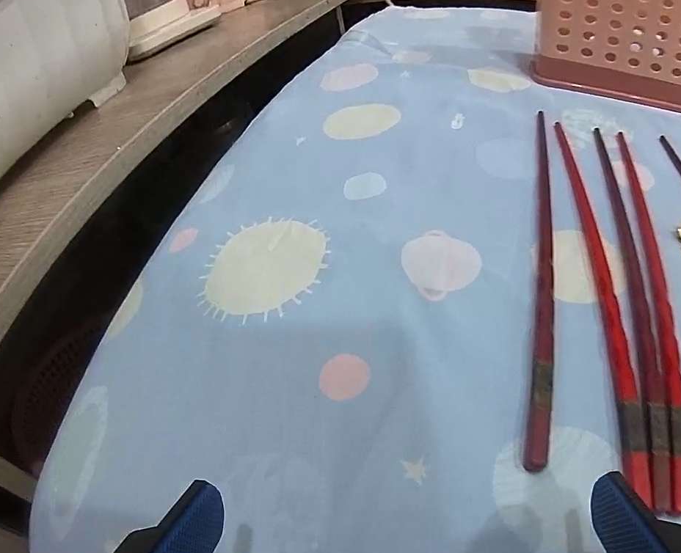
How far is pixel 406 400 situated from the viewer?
6.01 inches

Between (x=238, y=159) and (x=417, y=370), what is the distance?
20.7 centimetres

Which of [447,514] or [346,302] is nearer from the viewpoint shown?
[447,514]

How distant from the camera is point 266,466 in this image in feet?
0.479

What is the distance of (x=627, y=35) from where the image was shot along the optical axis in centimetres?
25.2

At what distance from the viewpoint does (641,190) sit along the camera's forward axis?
0.204 metres

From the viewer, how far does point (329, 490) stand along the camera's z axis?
13.6 centimetres

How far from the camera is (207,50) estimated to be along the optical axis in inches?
16.37

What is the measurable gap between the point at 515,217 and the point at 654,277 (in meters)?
0.073

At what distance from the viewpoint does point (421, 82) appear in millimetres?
326

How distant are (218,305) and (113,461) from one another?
0.085 meters

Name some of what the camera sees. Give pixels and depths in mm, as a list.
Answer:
- pink perforated utensil holder [638,17]: 239 mm
- wooden shelf [58,187]: 256 mm

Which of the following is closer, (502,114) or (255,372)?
(255,372)

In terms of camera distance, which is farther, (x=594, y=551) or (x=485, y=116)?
(x=485, y=116)

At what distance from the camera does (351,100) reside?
1.068 ft

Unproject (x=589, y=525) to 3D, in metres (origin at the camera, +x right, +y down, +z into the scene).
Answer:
(0.075, 0.075, 0.107)

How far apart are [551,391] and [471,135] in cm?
17.8

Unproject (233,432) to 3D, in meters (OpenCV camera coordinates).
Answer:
(-0.041, 0.057, 0.159)
